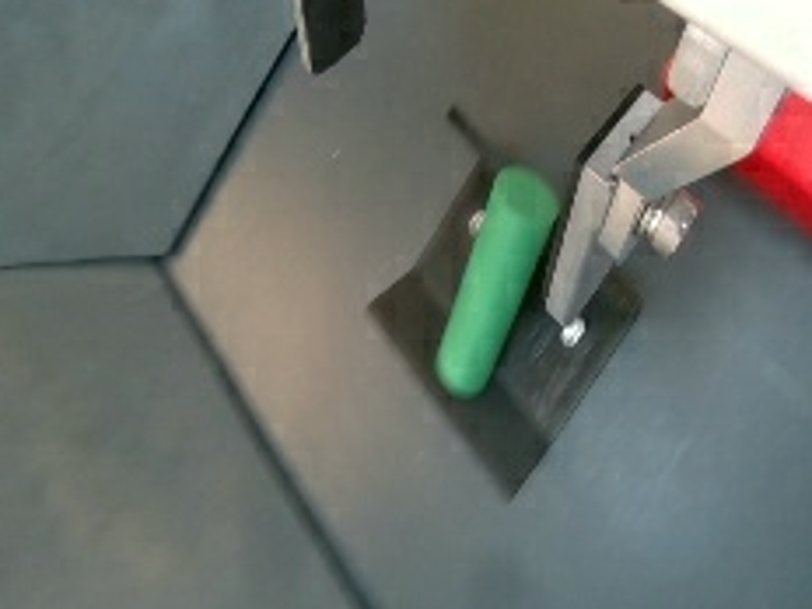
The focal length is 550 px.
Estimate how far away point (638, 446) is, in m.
0.31
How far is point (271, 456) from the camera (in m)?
0.40
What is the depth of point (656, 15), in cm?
32.3
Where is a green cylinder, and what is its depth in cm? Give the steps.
Position in the image: (523, 211)
Endpoints: (467, 274), (523, 293)
Size in pixels = √((523 − 467)² + (293 − 274)²) = 59 px
Actual size ≈ 3.0 cm
Distance from the camera = focal length × actual size ÷ size in pixels = 550 × 3.0 ÷ 59 = 28.0 cm
